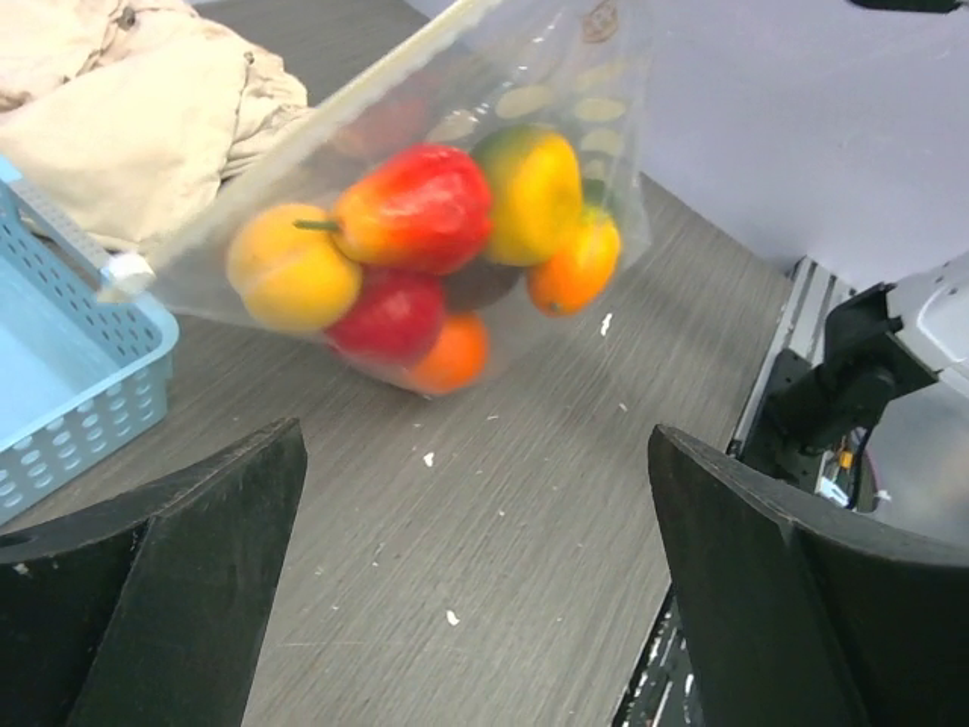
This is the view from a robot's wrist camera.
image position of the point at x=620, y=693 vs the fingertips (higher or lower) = lower
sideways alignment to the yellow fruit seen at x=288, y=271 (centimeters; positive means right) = -8
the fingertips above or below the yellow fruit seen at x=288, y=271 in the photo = below
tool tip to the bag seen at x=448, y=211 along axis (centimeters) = 14
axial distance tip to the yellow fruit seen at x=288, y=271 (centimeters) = 11
